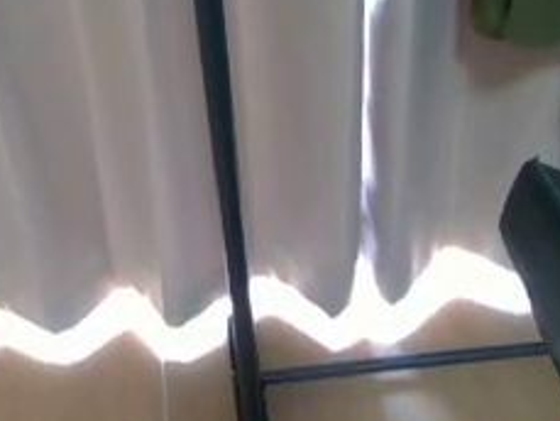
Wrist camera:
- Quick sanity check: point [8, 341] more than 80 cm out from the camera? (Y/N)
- Y
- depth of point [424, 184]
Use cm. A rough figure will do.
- ~97 cm
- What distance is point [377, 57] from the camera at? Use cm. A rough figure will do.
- ~83 cm
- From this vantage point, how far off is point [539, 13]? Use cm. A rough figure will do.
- ~76 cm
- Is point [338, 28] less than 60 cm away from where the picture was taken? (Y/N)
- N
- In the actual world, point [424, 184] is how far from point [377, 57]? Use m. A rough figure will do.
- ~0.20 m
